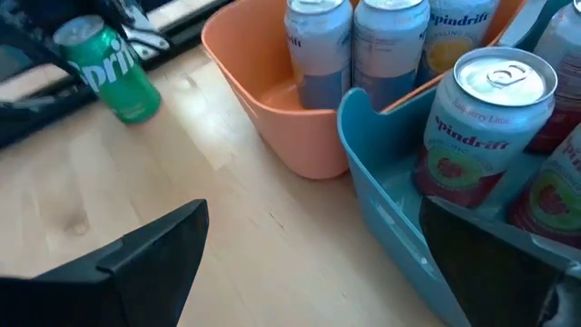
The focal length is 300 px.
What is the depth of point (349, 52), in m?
0.29
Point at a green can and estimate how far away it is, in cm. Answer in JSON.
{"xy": [97, 53], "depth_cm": 31.7}
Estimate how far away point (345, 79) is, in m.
0.31
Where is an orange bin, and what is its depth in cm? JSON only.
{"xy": [242, 34], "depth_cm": 30.9}
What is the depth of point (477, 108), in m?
0.17
